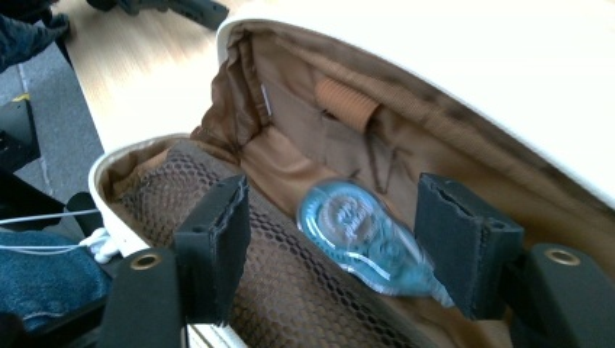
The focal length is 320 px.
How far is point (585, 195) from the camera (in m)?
0.077
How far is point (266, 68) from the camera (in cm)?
15.9
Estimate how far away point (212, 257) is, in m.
0.068
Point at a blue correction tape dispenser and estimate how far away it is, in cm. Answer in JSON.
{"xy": [347, 222], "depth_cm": 17.2}
